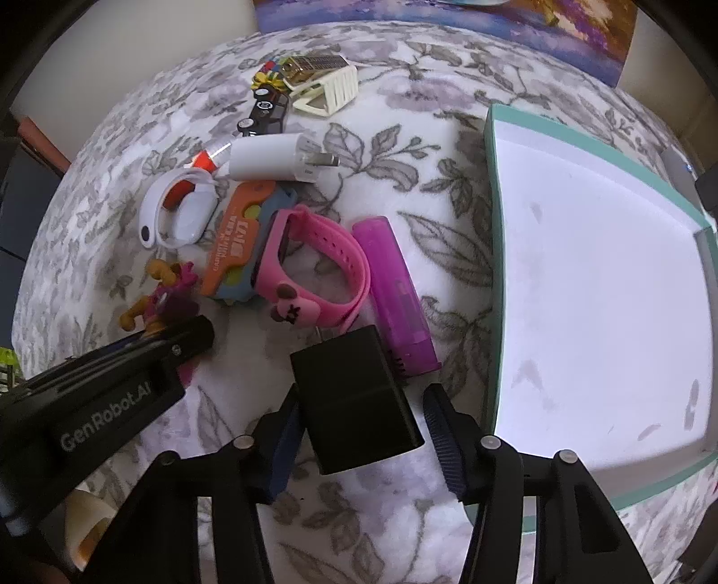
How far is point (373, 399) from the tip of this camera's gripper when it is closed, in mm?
31

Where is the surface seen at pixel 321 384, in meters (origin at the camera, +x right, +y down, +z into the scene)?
(-0.017, 0.026, 0.104)

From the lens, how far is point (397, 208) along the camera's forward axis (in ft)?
0.468

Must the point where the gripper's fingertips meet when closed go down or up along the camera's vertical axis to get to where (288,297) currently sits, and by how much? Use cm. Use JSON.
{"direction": "up", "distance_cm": 4.4}

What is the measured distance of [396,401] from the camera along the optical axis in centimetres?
9.8

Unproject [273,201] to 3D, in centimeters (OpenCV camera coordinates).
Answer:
(-4.7, -6.1, 13.1)

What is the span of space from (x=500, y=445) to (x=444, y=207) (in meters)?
0.122

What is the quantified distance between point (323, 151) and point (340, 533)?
8.85 inches

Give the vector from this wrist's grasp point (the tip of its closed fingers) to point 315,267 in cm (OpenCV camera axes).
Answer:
(-2.6, -6.2, 1.0)

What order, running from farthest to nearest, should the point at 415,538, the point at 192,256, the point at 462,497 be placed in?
the point at 192,256 → the point at 415,538 → the point at 462,497

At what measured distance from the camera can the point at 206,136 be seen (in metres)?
0.182

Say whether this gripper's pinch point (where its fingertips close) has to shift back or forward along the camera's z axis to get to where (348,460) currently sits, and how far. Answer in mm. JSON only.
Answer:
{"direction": "back", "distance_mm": 37}

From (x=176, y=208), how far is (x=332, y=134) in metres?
0.130

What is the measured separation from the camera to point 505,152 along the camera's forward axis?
0.142m

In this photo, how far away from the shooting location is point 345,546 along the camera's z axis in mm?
105

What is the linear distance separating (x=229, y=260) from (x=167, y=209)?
10.9 centimetres

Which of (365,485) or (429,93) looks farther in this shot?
(429,93)

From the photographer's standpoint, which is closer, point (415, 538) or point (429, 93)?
point (415, 538)

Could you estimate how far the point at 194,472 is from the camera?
2.41 inches

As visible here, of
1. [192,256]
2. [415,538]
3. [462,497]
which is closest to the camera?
[462,497]

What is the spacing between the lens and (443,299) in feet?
0.425

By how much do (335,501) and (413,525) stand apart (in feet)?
0.133

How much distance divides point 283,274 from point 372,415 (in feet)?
0.224

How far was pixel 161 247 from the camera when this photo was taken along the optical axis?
157 millimetres

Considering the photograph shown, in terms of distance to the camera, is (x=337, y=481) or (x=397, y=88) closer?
(x=337, y=481)

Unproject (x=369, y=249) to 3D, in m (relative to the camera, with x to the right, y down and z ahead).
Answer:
(0.002, -0.032, 0.129)

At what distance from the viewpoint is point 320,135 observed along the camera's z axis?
0.532 ft
